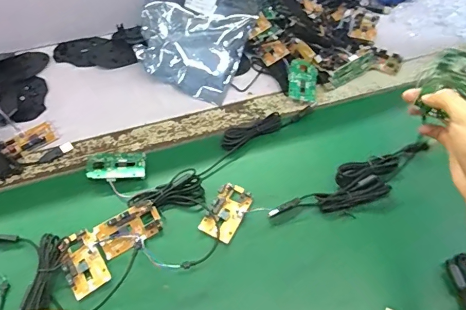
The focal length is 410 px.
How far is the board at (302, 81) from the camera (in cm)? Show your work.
Endpoints: (302, 59), (302, 102)
Actual size ≈ 7.0 cm
Size in pixels = 102 - 59 = 43 px
Depth = focal length · actual size / size in pixels = 410 · 7.0 / 43 = 66.7 cm
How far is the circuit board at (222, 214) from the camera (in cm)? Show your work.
Endpoints: (240, 186), (211, 237)
Actual size ≈ 7.7 cm
Size in pixels = √((240 - 211)² + (237 - 186)²) = 59 px
Depth = focal length · actual size / size in pixels = 410 · 7.7 / 59 = 53.5 cm
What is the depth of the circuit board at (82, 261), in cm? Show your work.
Endpoints: (69, 235), (94, 291)
Actual size ≈ 7.4 cm
Size in pixels = √((94 - 69)² + (291 - 235)²) = 61 px
Depth = focal length · actual size / size in pixels = 410 · 7.4 / 61 = 49.7 cm
